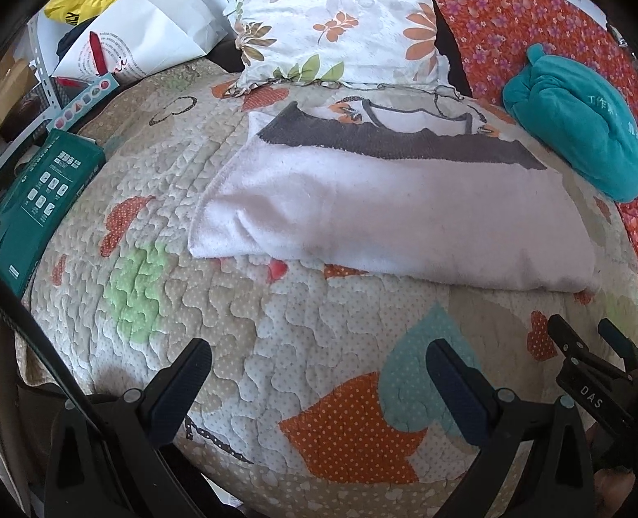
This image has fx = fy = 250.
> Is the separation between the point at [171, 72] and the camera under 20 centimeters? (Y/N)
N
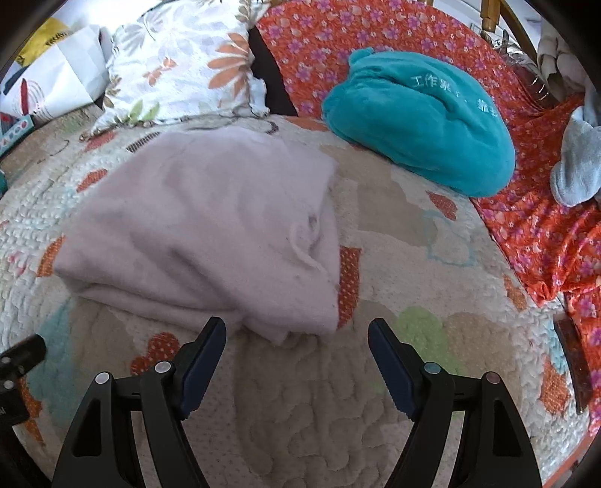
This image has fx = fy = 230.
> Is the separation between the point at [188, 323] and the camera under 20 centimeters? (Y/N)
Y
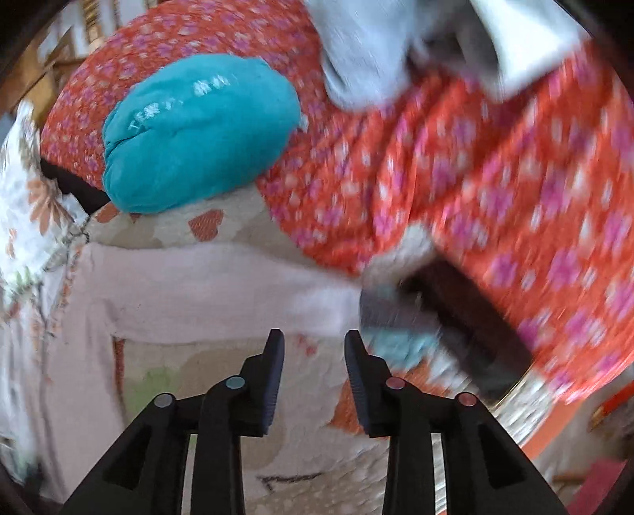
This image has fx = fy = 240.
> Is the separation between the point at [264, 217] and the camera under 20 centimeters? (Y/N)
N
